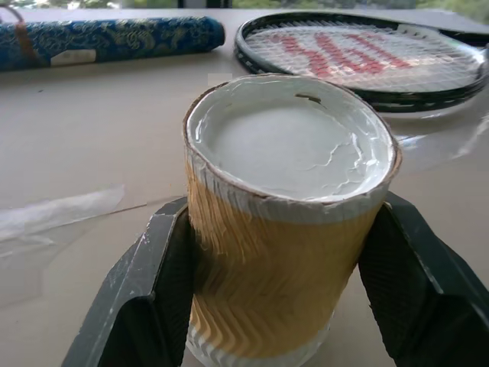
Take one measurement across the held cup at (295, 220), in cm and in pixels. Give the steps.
Real size ≈ 4.5 cm
Endpoints: (189, 220), (373, 220)
Size in the image = 373 - 189 = 184 px
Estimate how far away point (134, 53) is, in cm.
31.1
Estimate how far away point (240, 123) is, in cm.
8.6
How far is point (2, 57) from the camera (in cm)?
25.9
